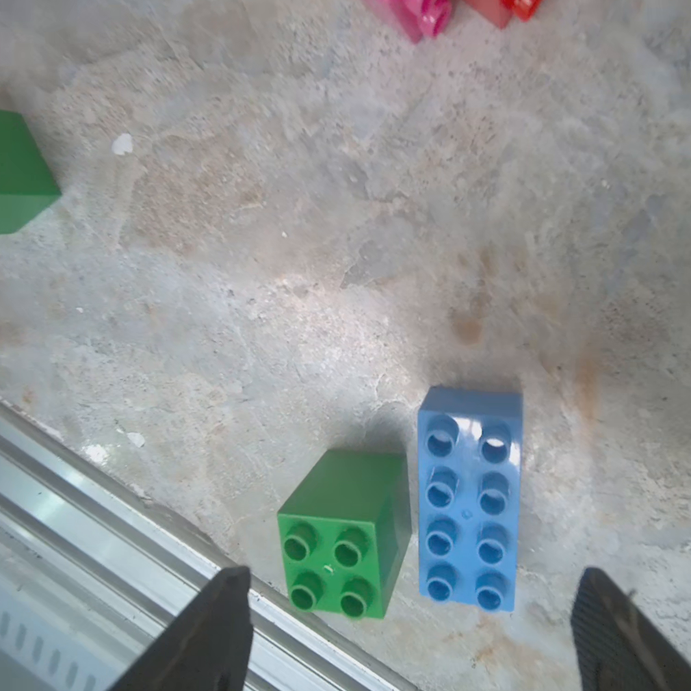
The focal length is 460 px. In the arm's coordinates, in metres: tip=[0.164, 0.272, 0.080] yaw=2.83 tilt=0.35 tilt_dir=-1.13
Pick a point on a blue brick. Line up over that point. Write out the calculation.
Blue brick: pixel (470, 502)
Spot straight below the gripper: (452, 465)
Error right in the picture ≈ 0.005 m
Error up in the picture ≈ -0.012 m
Picture right, in the arm's axes = (cos(yaw), sin(yaw)) = (cos(2.83), sin(2.83)) = (-0.952, 0.307)
Picture up, in the arm's axes = (-sin(yaw), cos(yaw)) = (-0.307, -0.952)
Move = error right × picture right + error up × picture up = 0.005 × (-0.952, 0.307) + (-0.012) × (-0.307, -0.952) = (-0.001, 0.013) m
Goal = tip + move = (0.164, 0.272) + (-0.001, 0.013) = (0.163, 0.285) m
Distance to move = √((-0.001)² + 0.013²) = 0.013 m
Lined up to begin with (within 0.02 m)? 0.013 < 0.02, so yes
